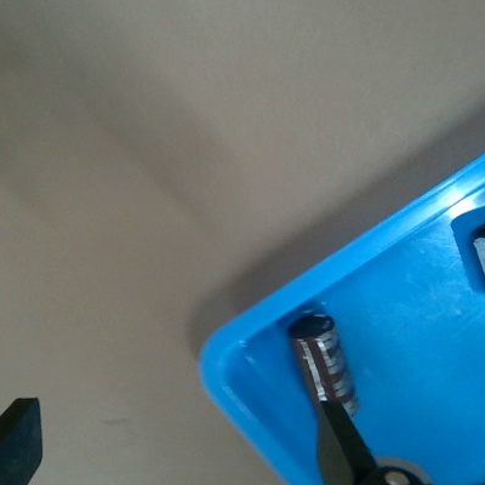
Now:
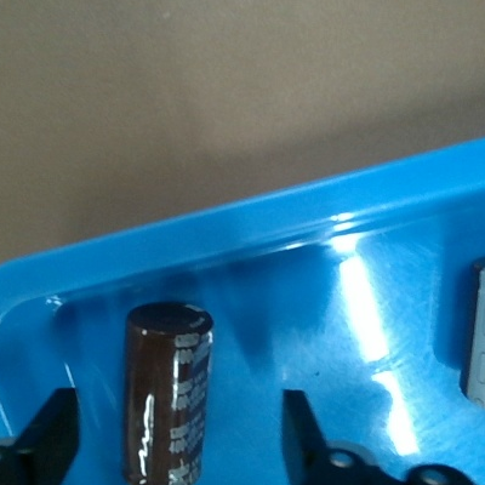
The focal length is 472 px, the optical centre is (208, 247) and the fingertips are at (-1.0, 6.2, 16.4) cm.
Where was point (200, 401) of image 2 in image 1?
[343, 365]
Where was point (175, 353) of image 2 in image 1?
[320, 345]
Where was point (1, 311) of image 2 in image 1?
[220, 356]
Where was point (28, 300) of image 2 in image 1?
[231, 347]
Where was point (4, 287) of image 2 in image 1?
[217, 345]
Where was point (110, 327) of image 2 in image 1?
[278, 343]
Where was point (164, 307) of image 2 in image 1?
[303, 320]
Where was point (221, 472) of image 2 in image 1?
[370, 399]
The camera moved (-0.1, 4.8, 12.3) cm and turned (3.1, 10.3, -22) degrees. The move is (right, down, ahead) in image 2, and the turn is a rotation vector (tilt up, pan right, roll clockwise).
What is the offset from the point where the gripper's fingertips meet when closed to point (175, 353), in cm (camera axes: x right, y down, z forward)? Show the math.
In image 1: (320, 345)
Lens distortion: small
Corrected for the turn = (320, 345) rotated by (-3.1, -10.3, 22) degrees = (187, 388)
Parallax in y = 388 − 353 = 35 px
Pixels from centre = 388 − 247 = 141 px
Depth = (focal length × move down − pixels from centre × move ahead) ÷ parallax = (472 × 4.8 − 141 × 12.3) ÷ 35 = (2265.6 − 1734.3) ÷ 35 = 531.3 ÷ 35 = 15.2 cm
Right of the camera = (x − centre x) × depth ÷ focal length = (175 − 208) × 15.2 ÷ 472 = -1.1 cm
Down from the camera = (y − centre y) × depth ÷ focal length = (353 − 247) × 15.2 ÷ 472 = 3.4 cm
From the fingertips = (right, down, depth) − fingertips = (-1.1, 3.4, 15.2) − (-1.0, 6.2, 16.4) = (-0.1, -2.8, -1.2) cm
Between the fingers? no
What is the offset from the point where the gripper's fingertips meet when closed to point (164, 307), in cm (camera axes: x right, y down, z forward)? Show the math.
In image 1: (303, 320)
Lens distortion: small
Corrected for the turn = (303, 320) rotated by (-3.1, -10.3, 22) degrees = (181, 359)
Parallax in y = 359 − 307 = 52 px
Pixels from centre = 359 − 247 = 112 px
Depth = (focal length × move down − pixels from centre × move ahead) ÷ parallax = (472 × 4.8 − 112 × 12.3) ÷ 52 = (2265.6 − 1377.6) ÷ 52 = 888 ÷ 52 = 17.1 cm
Right of the camera = (x − centre x) × depth ÷ focal length = (164 − 208) × 17.1 ÷ 472 = -1.6 cm
Down from the camera = (y − centre y) × depth ÷ focal length = (307 − 247) × 17.1 ÷ 472 = 2.2 cm
From the fingertips = (right, down, depth) − fingertips = (-1.6, 2.2, 17.1) − (-1.0, 6.2, 16.4) = (-0.6, -4.0, 0.7) cm
Between the fingers? no
